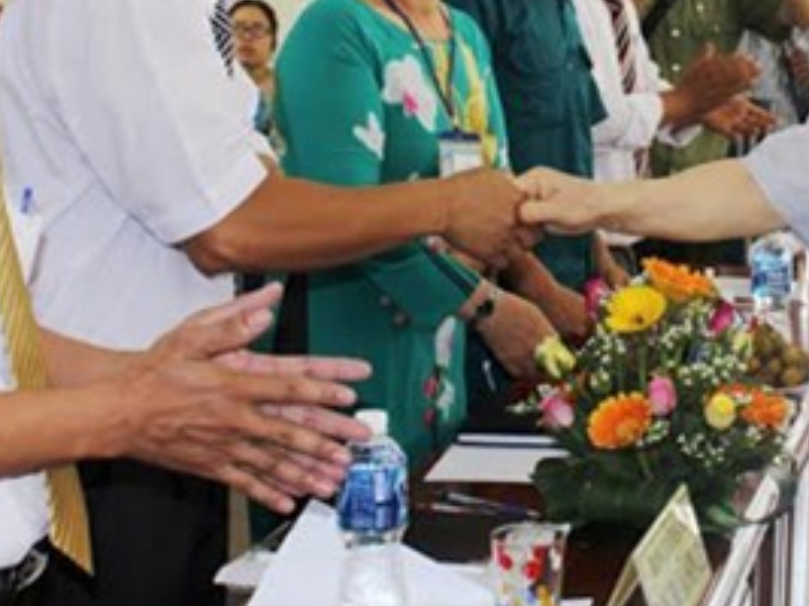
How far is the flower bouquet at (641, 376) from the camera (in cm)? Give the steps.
Endpoints: (521, 404), (795, 404)
Physical span ≈ 29.2 cm
Span in the image = 795 - 521 = 274 px
Focal length ≈ 1730 px
Depth = focal length × physical span / span in the image = 1730 × 29.2 / 274 = 184.4 cm
